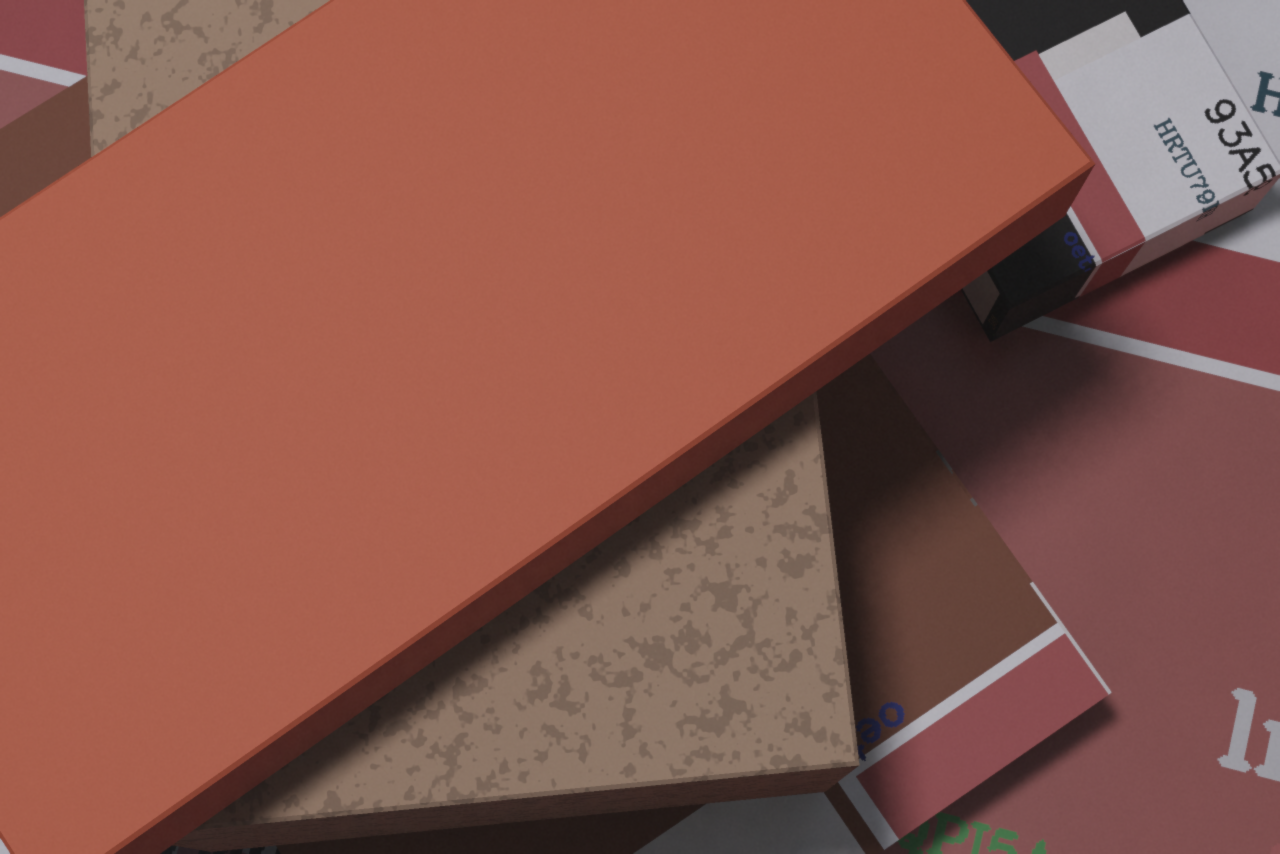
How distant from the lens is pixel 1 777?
375 millimetres

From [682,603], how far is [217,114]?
119 mm

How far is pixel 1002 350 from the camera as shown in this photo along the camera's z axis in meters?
0.534

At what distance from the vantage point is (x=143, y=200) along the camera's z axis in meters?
0.396

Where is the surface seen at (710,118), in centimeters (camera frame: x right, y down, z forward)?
(1.2, -5.4, 39.9)

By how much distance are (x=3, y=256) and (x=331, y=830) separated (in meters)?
0.131

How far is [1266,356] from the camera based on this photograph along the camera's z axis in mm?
533

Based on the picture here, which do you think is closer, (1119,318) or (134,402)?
(134,402)

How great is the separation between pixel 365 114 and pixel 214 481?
0.069 meters

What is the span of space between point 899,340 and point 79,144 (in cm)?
19.4

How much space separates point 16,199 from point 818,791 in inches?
8.77

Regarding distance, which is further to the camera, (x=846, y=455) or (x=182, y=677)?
(x=846, y=455)

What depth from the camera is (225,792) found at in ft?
1.281

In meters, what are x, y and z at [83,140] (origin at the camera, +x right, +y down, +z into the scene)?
(-0.127, -0.065, 0.521)

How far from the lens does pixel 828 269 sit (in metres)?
0.393

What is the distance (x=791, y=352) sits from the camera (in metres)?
0.390

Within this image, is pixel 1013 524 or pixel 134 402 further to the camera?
pixel 1013 524

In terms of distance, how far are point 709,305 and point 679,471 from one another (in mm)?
30

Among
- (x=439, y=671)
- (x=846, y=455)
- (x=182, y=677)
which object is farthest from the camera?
(x=846, y=455)

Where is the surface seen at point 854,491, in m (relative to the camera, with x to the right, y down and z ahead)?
(0.047, 0.014, 0.503)

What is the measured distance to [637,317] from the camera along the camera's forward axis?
39.1 centimetres

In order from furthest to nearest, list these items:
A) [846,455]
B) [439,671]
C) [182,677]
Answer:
[846,455] > [439,671] > [182,677]

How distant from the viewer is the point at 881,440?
0.505 metres
